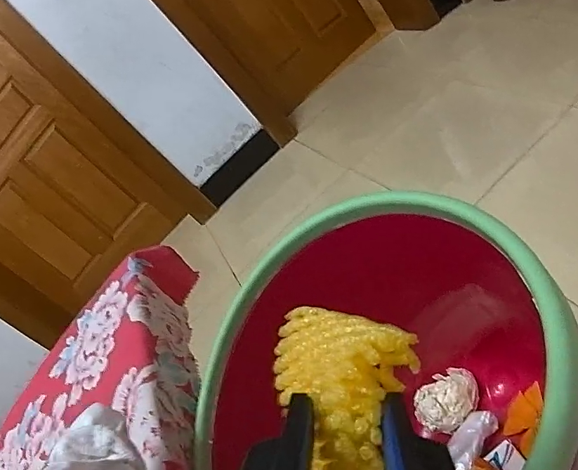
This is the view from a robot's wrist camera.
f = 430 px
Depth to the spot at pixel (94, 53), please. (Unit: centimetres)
134.5
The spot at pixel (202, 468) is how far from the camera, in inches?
9.6
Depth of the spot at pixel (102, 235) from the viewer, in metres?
1.819
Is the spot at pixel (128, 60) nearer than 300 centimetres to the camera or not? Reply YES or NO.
YES
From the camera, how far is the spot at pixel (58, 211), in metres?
1.701
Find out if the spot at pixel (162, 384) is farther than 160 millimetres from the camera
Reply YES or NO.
YES
